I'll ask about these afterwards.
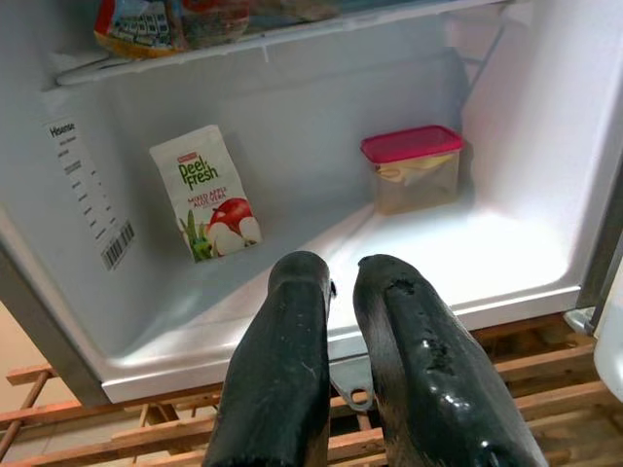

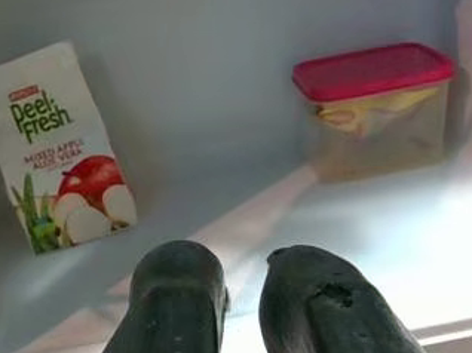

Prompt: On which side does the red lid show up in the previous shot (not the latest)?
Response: right

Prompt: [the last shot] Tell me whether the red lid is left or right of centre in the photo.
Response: right

